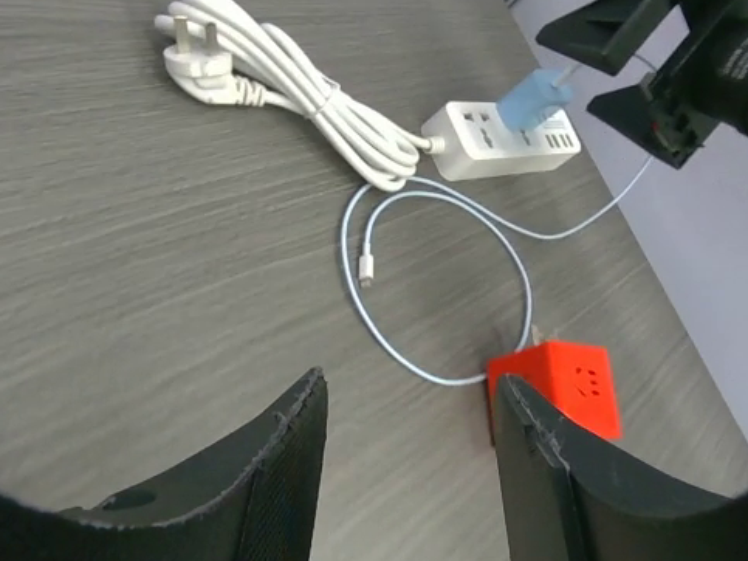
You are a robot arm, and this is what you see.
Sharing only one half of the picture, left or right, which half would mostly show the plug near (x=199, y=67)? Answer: left
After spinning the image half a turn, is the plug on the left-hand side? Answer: no
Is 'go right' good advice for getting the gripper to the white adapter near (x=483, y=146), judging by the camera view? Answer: yes
